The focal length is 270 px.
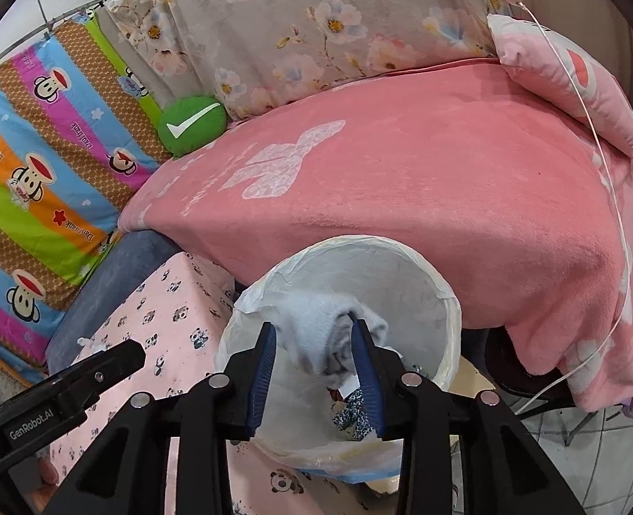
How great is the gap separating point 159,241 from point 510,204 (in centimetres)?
90.0

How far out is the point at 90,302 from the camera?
66.2cm

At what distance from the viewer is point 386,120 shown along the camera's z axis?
43.9cm

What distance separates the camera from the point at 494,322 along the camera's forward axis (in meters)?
0.306

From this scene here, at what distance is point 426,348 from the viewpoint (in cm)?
32.3

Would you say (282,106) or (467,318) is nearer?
(467,318)

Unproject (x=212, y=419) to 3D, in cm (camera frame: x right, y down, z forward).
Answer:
(-3.0, 4.6, 6.2)

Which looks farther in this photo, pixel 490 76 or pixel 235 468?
pixel 490 76

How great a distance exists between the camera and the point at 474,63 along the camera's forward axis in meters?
0.511

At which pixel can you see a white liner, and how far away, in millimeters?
(453, 304), 198 millimeters

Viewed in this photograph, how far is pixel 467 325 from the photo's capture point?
0.337 meters

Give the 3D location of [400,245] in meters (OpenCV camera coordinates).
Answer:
(0.086, -0.013, 0.267)

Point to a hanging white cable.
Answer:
(612, 192)

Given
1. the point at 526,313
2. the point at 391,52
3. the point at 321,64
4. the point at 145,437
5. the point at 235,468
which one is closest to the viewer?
the point at 145,437

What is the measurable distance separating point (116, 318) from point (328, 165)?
1.791 feet

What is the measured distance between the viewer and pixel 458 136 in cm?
31.9

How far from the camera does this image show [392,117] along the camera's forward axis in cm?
43.7

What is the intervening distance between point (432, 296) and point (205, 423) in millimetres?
226

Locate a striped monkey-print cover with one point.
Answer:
(31, 170)

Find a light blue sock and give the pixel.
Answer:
(328, 334)

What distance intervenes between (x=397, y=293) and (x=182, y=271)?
383mm
